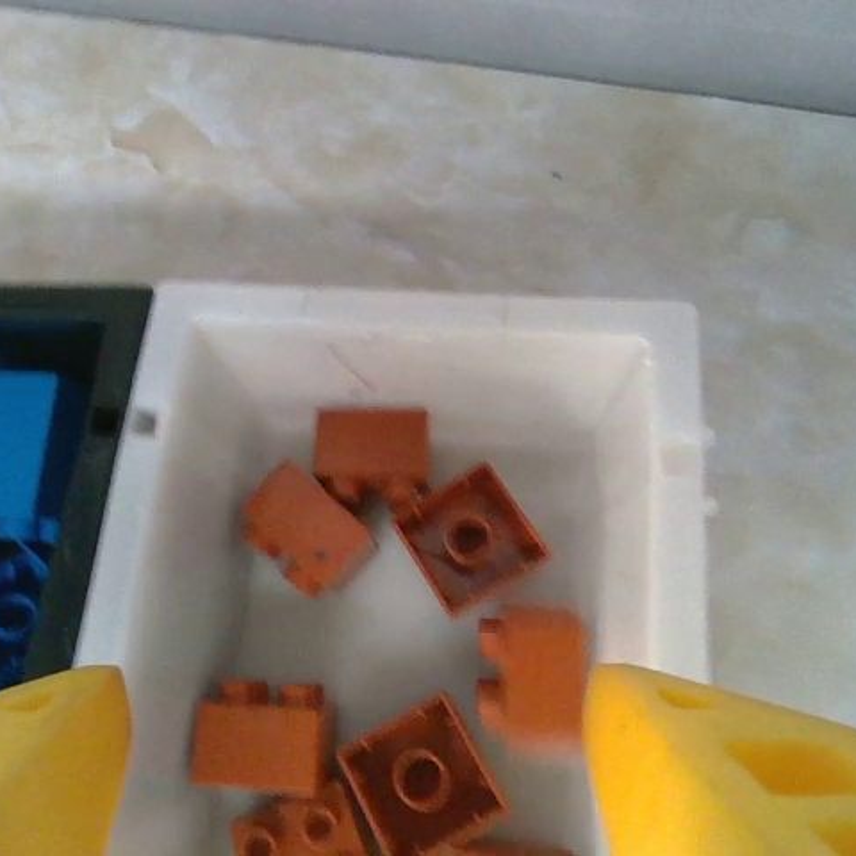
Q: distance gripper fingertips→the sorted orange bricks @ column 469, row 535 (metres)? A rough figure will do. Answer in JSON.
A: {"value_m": 0.10}
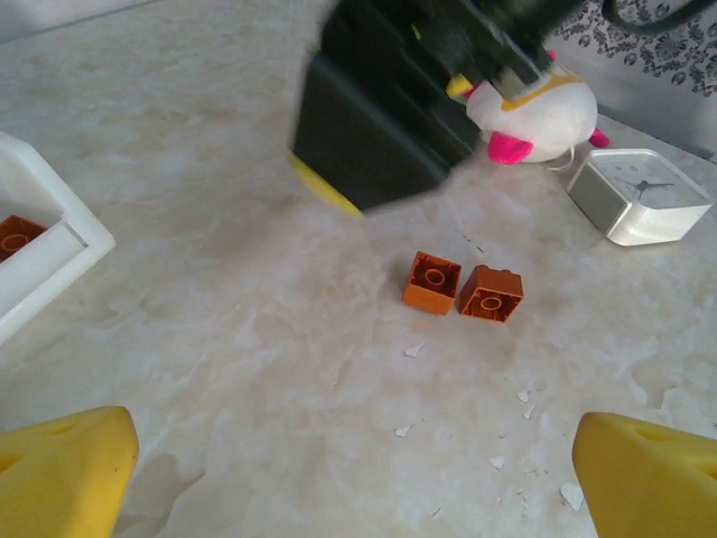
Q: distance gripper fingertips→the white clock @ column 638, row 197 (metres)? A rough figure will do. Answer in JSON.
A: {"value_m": 0.37}
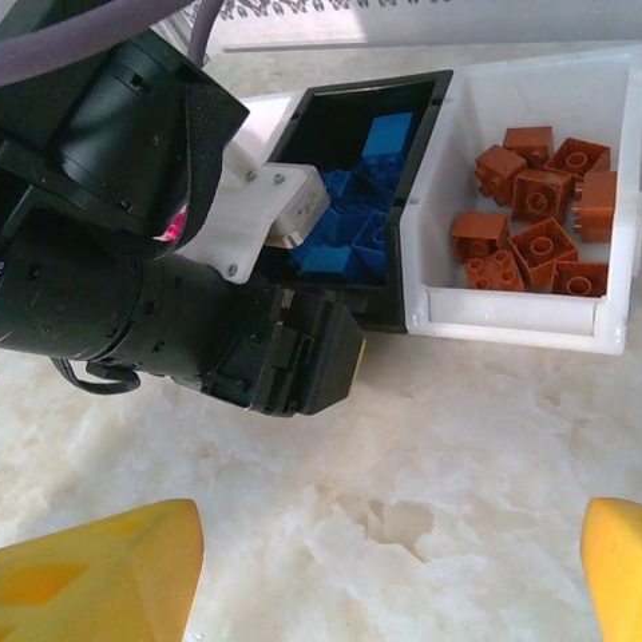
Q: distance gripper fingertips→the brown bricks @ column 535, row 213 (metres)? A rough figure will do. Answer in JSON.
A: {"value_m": 0.29}
